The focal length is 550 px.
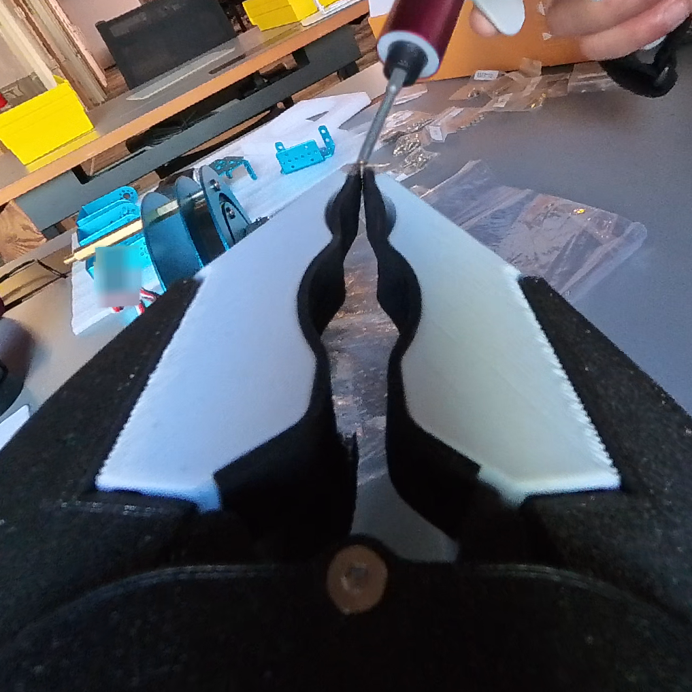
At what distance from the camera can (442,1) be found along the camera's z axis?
0.139 metres

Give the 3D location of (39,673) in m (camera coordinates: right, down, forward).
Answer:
(-0.025, 0.026, 0.054)

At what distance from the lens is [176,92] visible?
1270 millimetres

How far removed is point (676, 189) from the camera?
27.7 cm

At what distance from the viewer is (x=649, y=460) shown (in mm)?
70

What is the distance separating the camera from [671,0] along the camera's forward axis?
0.207 meters

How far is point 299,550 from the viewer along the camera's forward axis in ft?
0.736

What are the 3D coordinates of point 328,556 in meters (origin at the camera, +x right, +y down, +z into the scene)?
(-0.002, 0.020, 0.062)

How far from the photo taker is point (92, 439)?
7.4cm

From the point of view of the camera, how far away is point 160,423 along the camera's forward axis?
0.075m

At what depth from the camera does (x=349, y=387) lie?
278 mm
